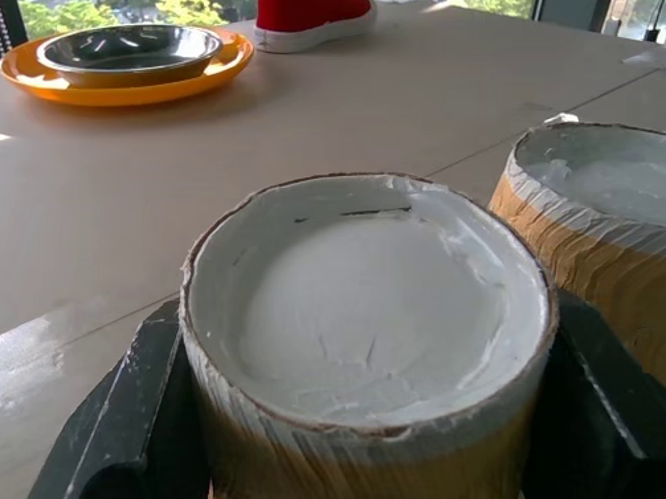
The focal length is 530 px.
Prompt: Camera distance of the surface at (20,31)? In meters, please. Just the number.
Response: 0.642

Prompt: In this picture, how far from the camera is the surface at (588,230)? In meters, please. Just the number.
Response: 0.100

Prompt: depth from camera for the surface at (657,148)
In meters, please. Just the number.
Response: 0.125

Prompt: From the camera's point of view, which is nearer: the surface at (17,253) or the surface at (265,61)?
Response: surface at (17,253)

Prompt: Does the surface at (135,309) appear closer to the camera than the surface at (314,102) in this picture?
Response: yes

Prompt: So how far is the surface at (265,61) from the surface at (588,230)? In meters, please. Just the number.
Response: 0.449

